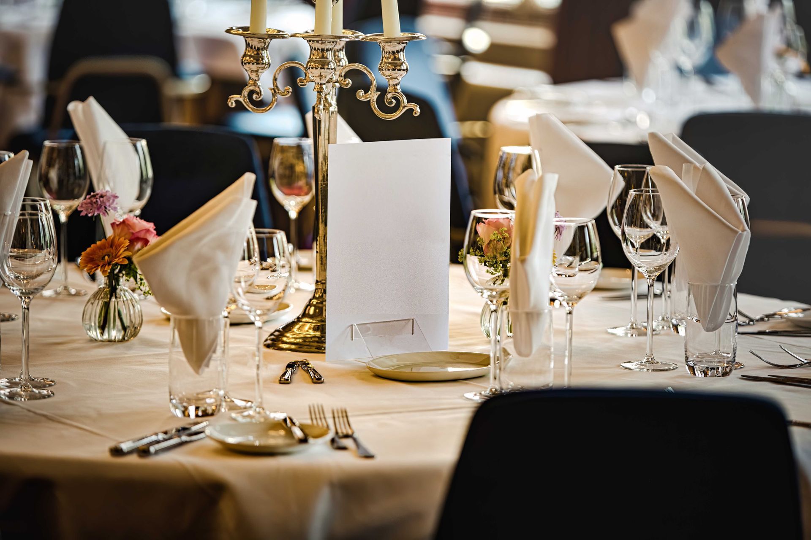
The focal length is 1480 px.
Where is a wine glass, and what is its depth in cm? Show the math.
Pixel: (489, 274)
Endpoints: (489, 209), (489, 398)
Size in the image = 398 - 209 = 189 px
Real size ≈ 21.2 cm
Depth = focal length × real size / size in the image = 1480 × 21.2 / 189 = 166.0 cm
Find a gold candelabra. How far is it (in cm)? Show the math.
Pixel: (323, 131)
Endpoints: (303, 352), (330, 34)
Size in the image = √((330 - 303)² + (352 - 34)²) = 319 px
Real size ≈ 40.0 cm
Depth = focal length × real size / size in the image = 1480 × 40.0 / 319 = 185.6 cm
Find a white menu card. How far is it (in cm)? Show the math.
Pixel: (387, 239)
Endpoints: (368, 357), (397, 141)
Size in the image = √((397 - 368)² + (357 - 141)²) = 218 px
Real size ≈ 26.1 cm
Depth = focal length × real size / size in the image = 1480 × 26.1 / 218 = 177.2 cm
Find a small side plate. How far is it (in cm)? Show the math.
Pixel: (431, 365)
Endpoints: (367, 367), (489, 363)
Size in the image = √((489 - 367)² + (367 - 363)²) = 122 px
Real size ≈ 14.3 cm
Depth = focal length × real size / size in the image = 1480 × 14.3 / 122 = 173.5 cm
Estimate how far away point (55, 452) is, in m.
1.45
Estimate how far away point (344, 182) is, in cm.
175.2
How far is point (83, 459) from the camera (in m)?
1.44
